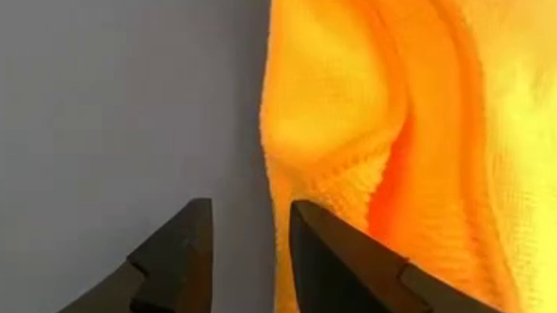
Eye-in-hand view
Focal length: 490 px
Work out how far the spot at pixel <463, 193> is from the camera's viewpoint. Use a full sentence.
From the viewpoint of this photo, the spot at pixel <463, 193> is 14.6 centimetres away.

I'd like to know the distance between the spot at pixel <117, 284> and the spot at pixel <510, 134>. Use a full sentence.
The vector from the spot at pixel <117, 284> to the spot at pixel <510, 134> has a length of 13.3 centimetres.

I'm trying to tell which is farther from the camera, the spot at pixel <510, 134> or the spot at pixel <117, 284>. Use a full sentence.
For the spot at pixel <510, 134> versus the spot at pixel <117, 284>, the deeper object is the spot at pixel <510, 134>.

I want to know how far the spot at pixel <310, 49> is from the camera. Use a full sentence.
From the lens, the spot at pixel <310, 49> is about 14.0 centimetres away.

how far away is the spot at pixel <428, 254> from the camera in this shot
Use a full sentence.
From the lens, the spot at pixel <428, 254> is about 14.4 centimetres away.

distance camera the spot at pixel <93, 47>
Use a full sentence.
Seen from the camera, the spot at pixel <93, 47> lies at a depth of 14.7 centimetres.

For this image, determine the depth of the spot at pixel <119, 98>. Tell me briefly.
The depth of the spot at pixel <119, 98> is 14.7 centimetres.

